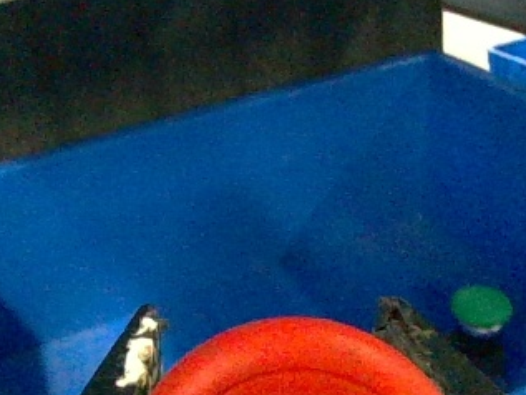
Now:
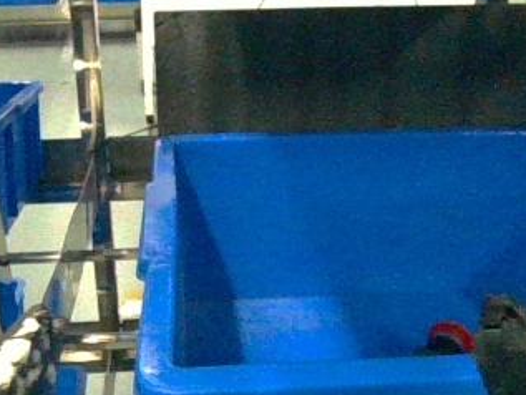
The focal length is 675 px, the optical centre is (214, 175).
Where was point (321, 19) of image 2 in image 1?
[51, 9]
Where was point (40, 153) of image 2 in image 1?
out of view
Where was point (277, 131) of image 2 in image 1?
[36, 151]
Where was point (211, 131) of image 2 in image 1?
out of view
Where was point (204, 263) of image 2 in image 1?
out of view
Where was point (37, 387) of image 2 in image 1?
on the gripper
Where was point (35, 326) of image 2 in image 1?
on the gripper
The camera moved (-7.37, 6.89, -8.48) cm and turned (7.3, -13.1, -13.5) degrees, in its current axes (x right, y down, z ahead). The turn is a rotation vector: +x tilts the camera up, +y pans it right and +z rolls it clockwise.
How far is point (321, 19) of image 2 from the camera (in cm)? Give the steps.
Same point in image 1: (51, 9)
Lens distortion: small
With the camera's turn undone = (51, 9) rotated by (-7.3, 13.1, 13.5) degrees = (240, 86)
Disparity in x = 240 - 321 = -81 px
Pixels from centre = 240 - 214 = 26 px
Depth = (focal length × move right - pixels from centre × move ahead) / disparity = (675 × (-7.37) - 26 × (-8.48)) / (-81) = (-4974.75 - (-220.48)) / (-81) = -4754.27 / (-81) = 58.7 cm
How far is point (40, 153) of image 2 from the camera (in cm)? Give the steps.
Same point in image 1: out of view, so can't triangulate
Estimated depth ≈ 108.4 cm
